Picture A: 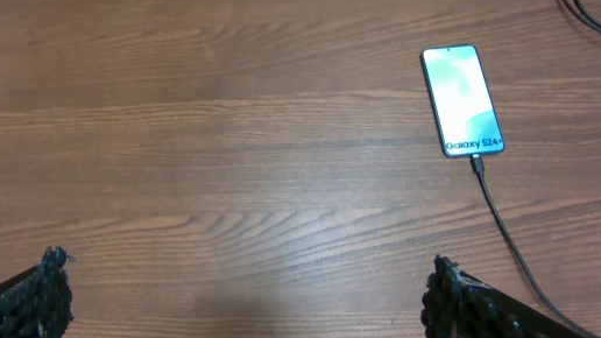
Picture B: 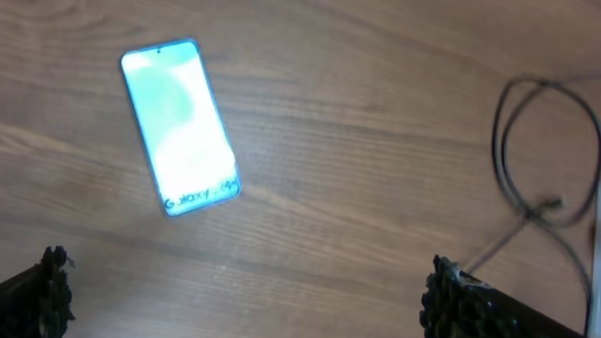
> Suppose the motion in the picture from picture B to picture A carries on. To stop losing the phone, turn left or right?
right
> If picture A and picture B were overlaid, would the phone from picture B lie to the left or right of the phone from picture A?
left
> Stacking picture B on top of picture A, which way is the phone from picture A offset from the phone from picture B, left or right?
right
